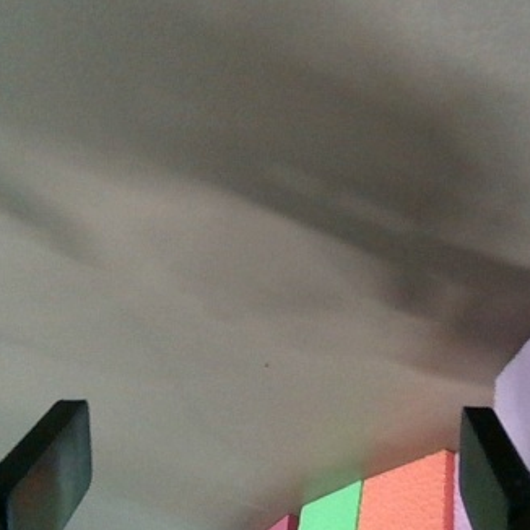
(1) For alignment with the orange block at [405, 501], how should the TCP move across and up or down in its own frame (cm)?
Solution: Move 4.5 centimeters to the right and 6.3 centimeters down.
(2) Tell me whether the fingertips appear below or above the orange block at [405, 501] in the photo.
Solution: The fingertips appear above the orange block at [405, 501] in the photo.
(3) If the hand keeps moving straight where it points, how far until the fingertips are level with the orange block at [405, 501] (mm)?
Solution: 76 millimeters.
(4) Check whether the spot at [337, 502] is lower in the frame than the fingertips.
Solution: Yes.
